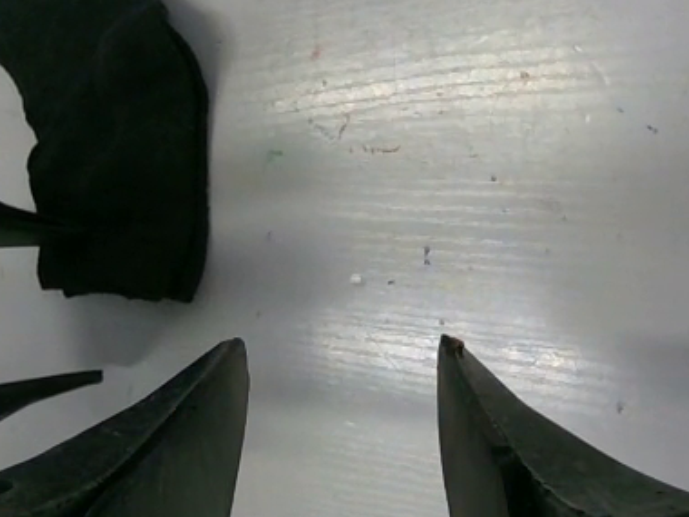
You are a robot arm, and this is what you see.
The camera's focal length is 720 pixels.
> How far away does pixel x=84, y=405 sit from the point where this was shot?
32.5 cm
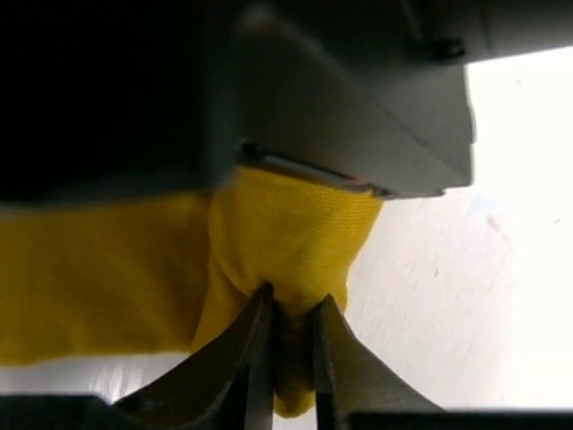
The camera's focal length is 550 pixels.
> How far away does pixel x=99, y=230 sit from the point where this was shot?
14.3 cm
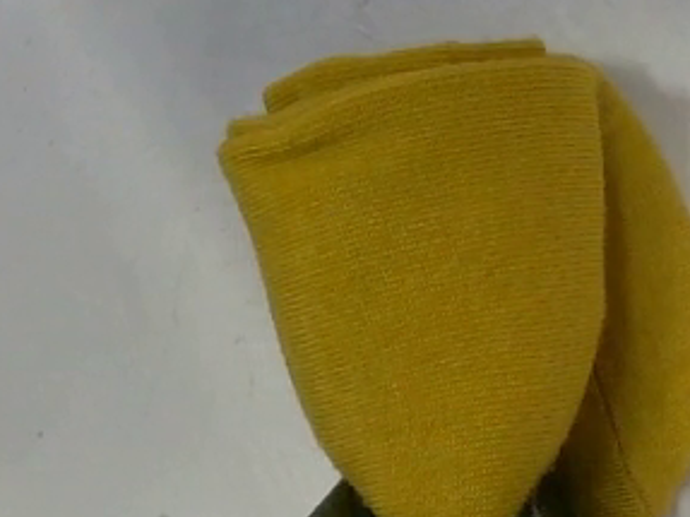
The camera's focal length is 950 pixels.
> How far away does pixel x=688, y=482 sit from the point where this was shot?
13.4 cm
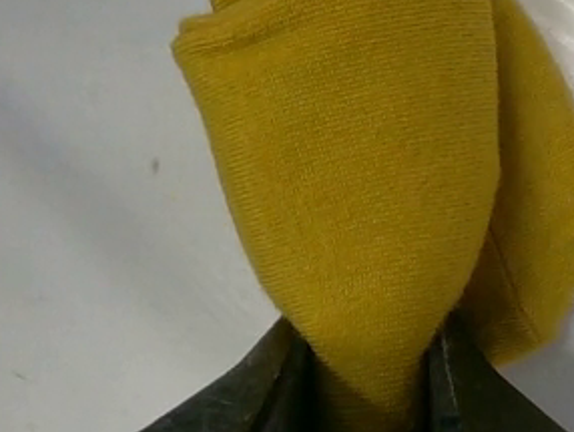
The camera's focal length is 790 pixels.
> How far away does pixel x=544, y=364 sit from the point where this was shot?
14.3 cm
